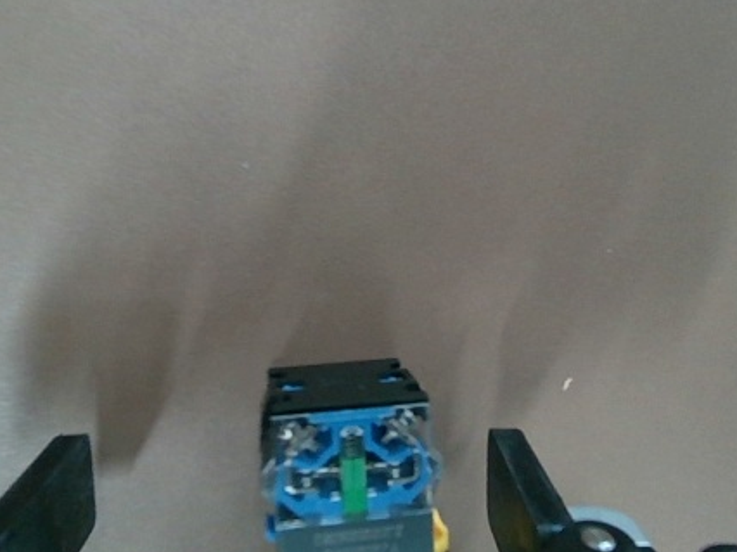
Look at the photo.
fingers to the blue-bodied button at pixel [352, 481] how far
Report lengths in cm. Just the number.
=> 3.2
